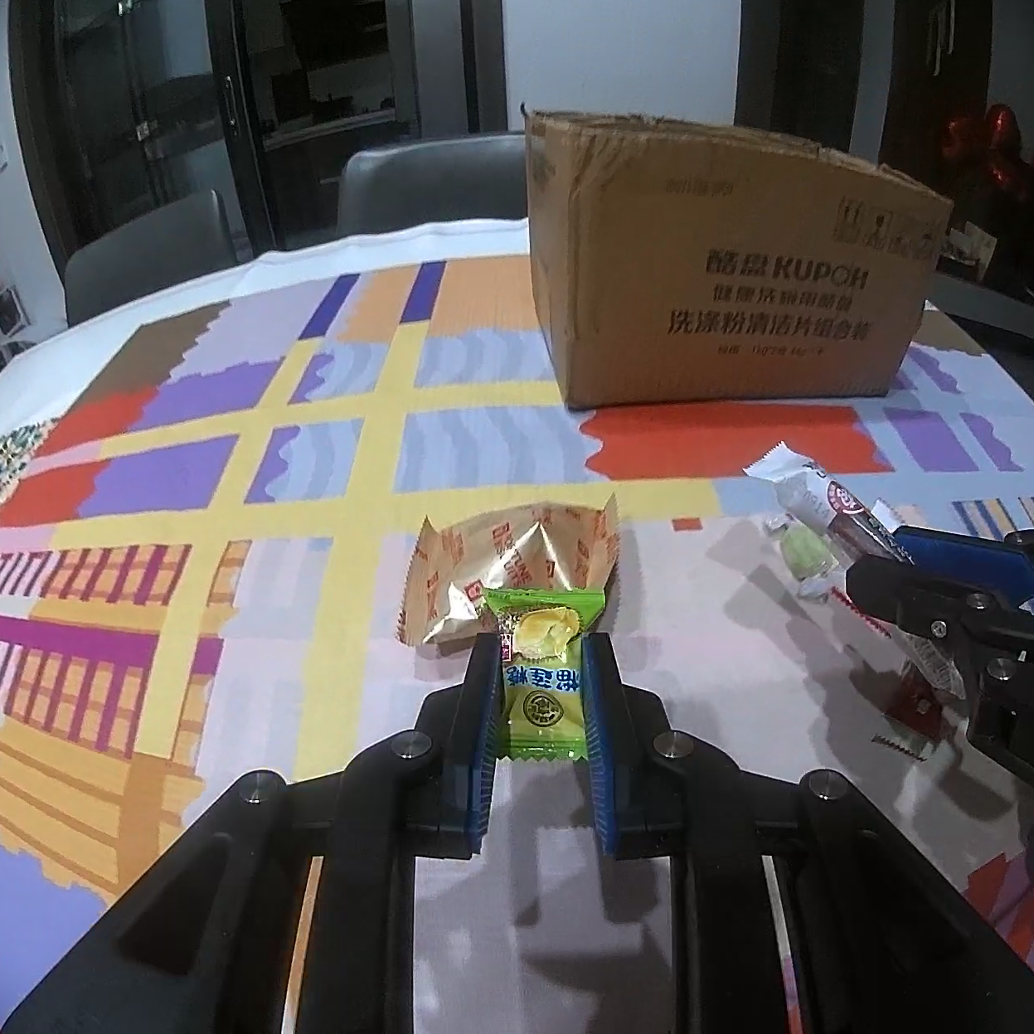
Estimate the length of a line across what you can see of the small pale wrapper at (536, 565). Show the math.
Physical size: about 8.0 cm
Edge pixels: (405, 585), (617, 553)
Size in pixels = sqrt((617 - 405)^2 + (585 - 553)^2) = 214 px
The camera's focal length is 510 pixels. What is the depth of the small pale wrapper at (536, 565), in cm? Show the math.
Distance from the camera = focal length * physical size / size in pixels = 510 * 8.0 / 214 = 19.1 cm
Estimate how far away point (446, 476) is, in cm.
25.2
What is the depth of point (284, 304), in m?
0.42
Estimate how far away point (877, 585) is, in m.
0.12
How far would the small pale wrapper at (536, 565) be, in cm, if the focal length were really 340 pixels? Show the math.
Distance from the camera = focal length * physical size / size in pixels = 340 * 8.0 / 214 = 12.7 cm
